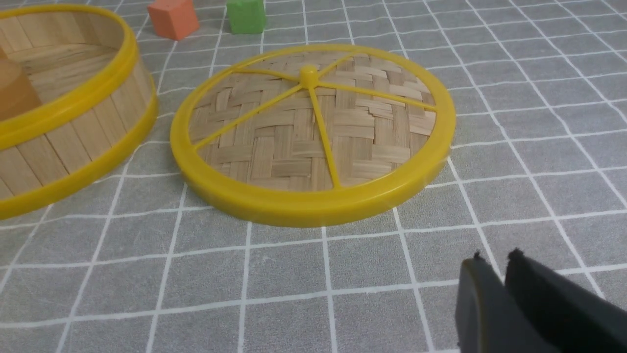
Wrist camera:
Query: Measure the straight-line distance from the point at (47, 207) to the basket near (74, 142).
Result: 5.2 centimeters
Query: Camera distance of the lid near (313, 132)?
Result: 31.4 centimeters
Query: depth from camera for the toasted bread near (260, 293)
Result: not visible
